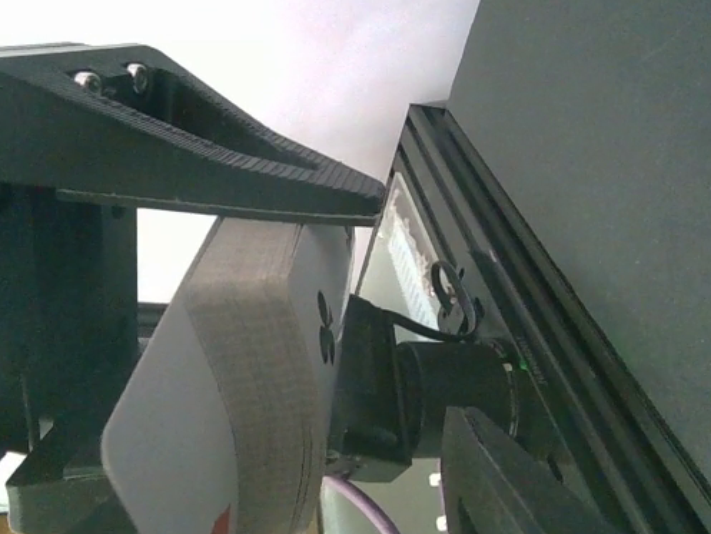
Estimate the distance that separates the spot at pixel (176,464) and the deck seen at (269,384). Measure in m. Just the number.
0.022
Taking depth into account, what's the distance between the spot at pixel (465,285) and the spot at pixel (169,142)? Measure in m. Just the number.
0.301
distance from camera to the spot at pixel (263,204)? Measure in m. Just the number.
0.102
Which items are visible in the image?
Playing cards, black gripper parts, screws, dark rails, cables and a black cylindrical device.
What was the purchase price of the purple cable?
The price of the cable cannot be determined from the photo.
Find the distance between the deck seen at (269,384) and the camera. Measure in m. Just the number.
0.087
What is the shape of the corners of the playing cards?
The corners of the playing cards are rounded.
